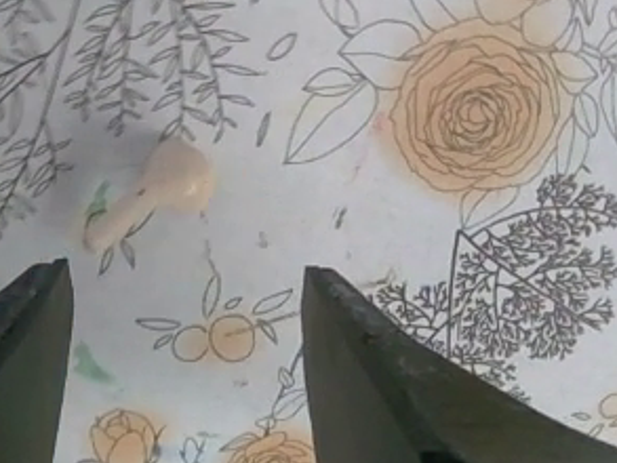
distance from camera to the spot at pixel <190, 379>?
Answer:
It's roughly 0.223 metres from the lens.
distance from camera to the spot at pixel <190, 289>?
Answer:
It's roughly 0.214 metres from the lens.
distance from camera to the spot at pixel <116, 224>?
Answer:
It's roughly 0.204 metres from the lens.
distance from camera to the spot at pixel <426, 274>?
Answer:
It's roughly 0.224 metres from the lens.
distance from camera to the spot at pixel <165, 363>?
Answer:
It's roughly 0.220 metres from the lens.
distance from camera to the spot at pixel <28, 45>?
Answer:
It's roughly 0.186 metres from the lens.
